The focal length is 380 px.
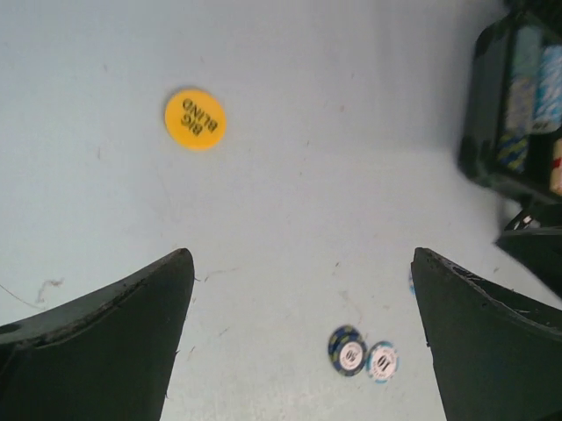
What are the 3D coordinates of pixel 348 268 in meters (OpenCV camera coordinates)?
(0.068, 0.059, 0.375)

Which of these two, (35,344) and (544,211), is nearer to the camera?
(35,344)

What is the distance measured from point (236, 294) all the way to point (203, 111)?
0.517ft

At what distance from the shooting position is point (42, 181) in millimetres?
275

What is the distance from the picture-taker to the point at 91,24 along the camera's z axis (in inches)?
11.61

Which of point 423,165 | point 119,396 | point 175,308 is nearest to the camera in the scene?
point 119,396

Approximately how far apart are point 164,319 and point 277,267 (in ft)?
0.74

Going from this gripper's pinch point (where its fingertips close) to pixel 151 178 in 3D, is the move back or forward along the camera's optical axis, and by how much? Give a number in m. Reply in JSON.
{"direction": "forward", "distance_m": 0.156}

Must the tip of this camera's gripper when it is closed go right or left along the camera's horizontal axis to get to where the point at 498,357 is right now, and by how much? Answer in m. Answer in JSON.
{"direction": "right", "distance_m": 0.040}

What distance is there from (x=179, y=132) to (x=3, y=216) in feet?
0.44

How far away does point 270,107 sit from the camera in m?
0.35

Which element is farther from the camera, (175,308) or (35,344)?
(175,308)

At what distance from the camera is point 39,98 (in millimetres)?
278

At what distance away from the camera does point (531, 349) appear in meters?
0.07

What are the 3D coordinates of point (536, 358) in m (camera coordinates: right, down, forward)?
(0.048, 0.028, 0.067)

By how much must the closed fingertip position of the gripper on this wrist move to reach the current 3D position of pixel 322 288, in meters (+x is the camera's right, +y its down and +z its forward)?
(0.032, 0.057, 0.213)

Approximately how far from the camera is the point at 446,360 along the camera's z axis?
11.0 cm

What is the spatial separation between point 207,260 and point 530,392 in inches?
10.72

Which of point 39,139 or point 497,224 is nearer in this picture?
point 39,139

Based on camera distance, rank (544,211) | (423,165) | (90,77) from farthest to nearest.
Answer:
(423,165) → (544,211) → (90,77)

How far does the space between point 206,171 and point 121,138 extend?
0.07 m

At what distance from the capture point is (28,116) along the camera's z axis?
274 mm

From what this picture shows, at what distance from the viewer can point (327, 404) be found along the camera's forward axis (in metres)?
0.36

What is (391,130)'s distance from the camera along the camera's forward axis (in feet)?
1.35

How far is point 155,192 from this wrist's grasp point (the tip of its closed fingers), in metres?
0.19

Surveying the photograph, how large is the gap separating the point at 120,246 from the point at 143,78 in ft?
0.44

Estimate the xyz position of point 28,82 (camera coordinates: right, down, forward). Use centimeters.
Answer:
(-17.7, -9.1, 27.6)
